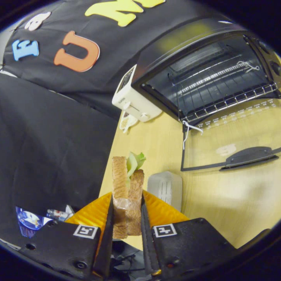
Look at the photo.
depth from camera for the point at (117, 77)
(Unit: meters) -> 0.647 m
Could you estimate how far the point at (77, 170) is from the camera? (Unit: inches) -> 30.0 in
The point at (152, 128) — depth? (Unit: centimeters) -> 45.1 cm
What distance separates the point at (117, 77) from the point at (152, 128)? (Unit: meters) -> 0.452 m
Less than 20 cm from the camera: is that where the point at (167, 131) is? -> No
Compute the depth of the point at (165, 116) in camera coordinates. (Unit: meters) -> 0.422 m
